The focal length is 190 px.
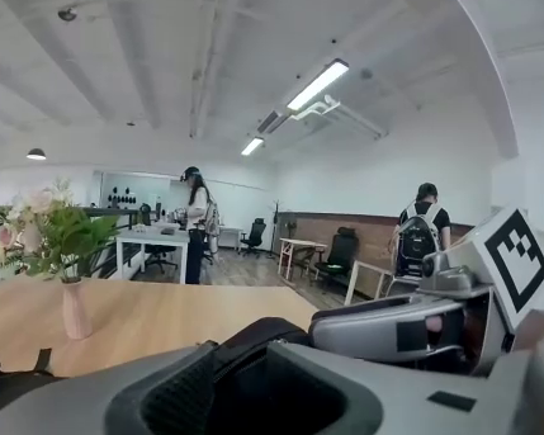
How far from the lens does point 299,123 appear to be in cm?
390.9

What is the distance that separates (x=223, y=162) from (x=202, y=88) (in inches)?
98.31

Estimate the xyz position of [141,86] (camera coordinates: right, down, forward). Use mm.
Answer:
(-2367, -2681, 2920)

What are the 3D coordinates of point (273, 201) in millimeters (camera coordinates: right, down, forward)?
(42, -501, 5848)

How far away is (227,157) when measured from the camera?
17.944 ft

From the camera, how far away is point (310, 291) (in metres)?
3.064

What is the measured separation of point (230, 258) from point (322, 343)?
465.3cm

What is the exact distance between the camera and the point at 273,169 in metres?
5.893

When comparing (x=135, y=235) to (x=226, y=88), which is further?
(x=226, y=88)

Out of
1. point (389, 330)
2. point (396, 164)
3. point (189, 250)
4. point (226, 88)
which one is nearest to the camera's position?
point (389, 330)

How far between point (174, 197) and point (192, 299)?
516.4cm

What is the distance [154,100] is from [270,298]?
4.828m

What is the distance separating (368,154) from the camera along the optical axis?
336.6 centimetres

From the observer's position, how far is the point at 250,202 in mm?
5618

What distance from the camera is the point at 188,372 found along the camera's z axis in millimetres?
62

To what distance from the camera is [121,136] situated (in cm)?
429.5

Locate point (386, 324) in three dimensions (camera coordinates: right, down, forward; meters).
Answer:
(0.073, 0.062, 0.101)

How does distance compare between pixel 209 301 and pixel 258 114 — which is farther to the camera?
pixel 258 114

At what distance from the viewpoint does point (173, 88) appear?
10.506ft

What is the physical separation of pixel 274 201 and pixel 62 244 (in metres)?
5.682

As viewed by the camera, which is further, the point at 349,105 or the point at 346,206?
the point at 346,206

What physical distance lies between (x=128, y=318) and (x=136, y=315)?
0.026m

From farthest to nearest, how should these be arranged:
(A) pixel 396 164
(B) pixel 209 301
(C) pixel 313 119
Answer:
(C) pixel 313 119 → (A) pixel 396 164 → (B) pixel 209 301
